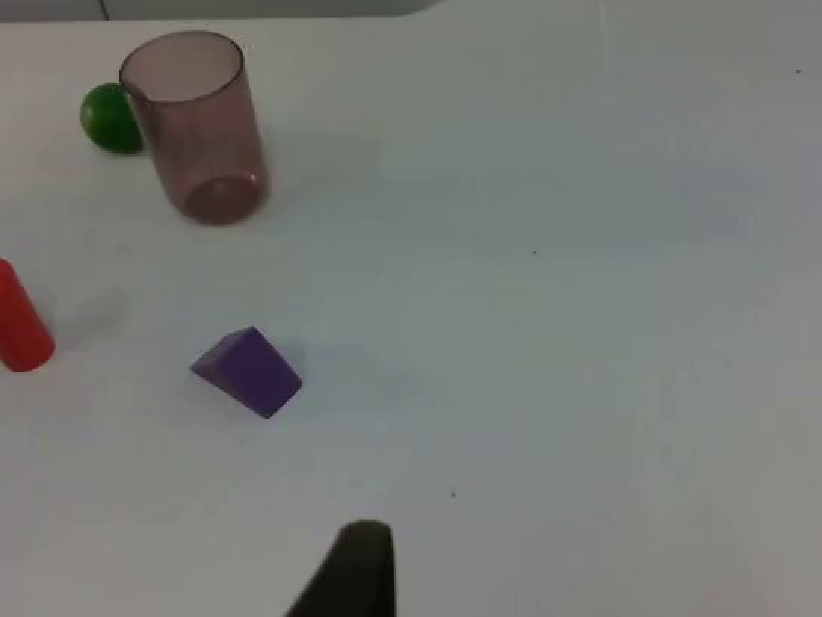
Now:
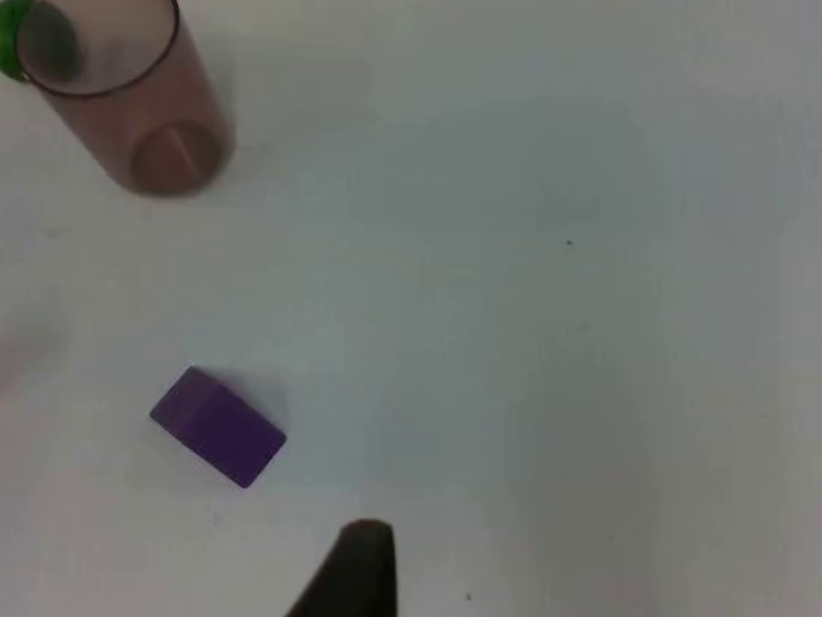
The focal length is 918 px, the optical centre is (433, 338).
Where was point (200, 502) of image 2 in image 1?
[227, 431]
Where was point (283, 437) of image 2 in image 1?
[300, 383]
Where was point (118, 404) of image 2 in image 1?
[163, 363]
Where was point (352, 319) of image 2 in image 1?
[361, 305]
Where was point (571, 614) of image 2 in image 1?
[543, 508]
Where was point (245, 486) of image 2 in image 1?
[267, 417]
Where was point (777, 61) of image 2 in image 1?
[696, 143]
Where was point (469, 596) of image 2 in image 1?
[455, 497]
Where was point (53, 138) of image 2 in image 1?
[126, 190]
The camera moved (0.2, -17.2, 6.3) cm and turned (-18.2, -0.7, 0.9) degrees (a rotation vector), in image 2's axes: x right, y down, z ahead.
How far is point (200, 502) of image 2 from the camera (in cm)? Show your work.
Same point in image 1: (227, 431)
Lens distortion: small
Without the rotation = (227, 431) rotated by (18.2, 0.7, -0.9) degrees = (234, 139)
Disparity in y = 139 − 502 = -363 px
Pixels from centre = 139 − 338 = -199 px
Depth = (focal length × move down − pixels from centre × move ahead) / disparity = (918 × (-17.2) − (-199) × 6.3) / (-363) = (-15789.6 − (-1253.7)) / (-363) = -14535.9 / (-363) = 40.0 cm
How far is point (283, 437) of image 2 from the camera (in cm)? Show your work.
Same point in image 1: (300, 383)
Lens distortion: small
Without the rotation = (300, 383) rotated by (18.2, 0.7, -0.9) degrees = (305, 88)
Disparity in y = 88 − 437 = -349 px
Pixels from centre = 88 − 338 = -250 px
Depth = (focal length × move down − pixels from centre × move ahead) / disparity = (918 × (-17.2) − (-250) × 6.3) / (-349) = (-15789.6 − (-1575)) / (-349) = -14214.6 / (-349) = 40.7 cm
